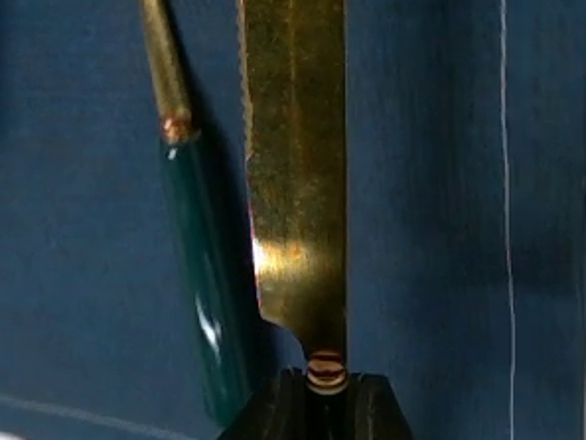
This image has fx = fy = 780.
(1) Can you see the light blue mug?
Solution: no
(2) For this image, determine the depth of the spot at (129, 328).
Solution: about 21.7 cm
(3) Is it the gold-bladed knife at (293, 83) or the spot at (34, 429) that's farther from the camera?
Solution: the spot at (34, 429)
